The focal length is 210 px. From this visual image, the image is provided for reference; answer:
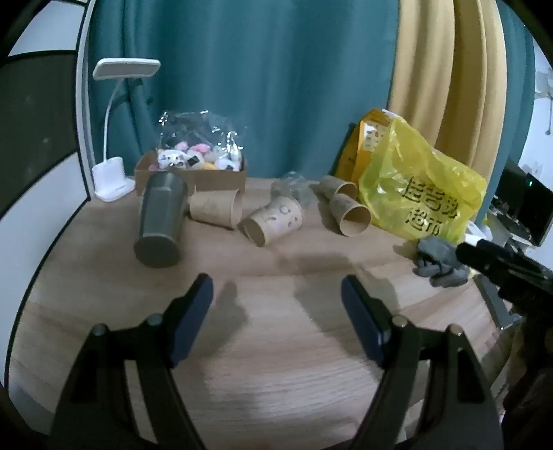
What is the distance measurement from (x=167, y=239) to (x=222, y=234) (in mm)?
127

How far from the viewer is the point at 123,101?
1.090 ft

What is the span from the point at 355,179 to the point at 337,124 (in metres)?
0.155

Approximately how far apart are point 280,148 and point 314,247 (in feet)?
1.056

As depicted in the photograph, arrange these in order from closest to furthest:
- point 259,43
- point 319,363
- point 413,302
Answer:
point 319,363 → point 413,302 → point 259,43

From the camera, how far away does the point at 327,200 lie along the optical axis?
1.759 ft

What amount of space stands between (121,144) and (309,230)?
500 mm

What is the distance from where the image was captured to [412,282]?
1.073 ft

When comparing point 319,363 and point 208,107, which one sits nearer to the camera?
point 319,363

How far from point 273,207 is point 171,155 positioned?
238mm

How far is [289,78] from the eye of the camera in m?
0.439

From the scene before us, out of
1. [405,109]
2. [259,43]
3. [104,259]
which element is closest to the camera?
[104,259]

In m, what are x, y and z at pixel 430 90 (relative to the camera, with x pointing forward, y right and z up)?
(0.446, 0.509, 0.441)

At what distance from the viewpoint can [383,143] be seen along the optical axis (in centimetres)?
42.1

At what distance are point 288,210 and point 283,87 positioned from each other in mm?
339

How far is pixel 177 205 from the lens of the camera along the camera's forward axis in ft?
0.990

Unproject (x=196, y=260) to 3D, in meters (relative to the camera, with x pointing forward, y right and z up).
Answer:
(0.307, -0.119, -0.053)

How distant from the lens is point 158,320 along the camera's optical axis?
6.9cm

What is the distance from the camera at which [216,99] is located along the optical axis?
0.429 m

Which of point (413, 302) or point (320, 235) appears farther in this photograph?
point (320, 235)

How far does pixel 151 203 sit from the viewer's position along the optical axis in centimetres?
27.5

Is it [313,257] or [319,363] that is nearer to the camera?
[319,363]

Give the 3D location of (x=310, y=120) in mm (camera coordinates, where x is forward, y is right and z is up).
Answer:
(503, 93, 274)
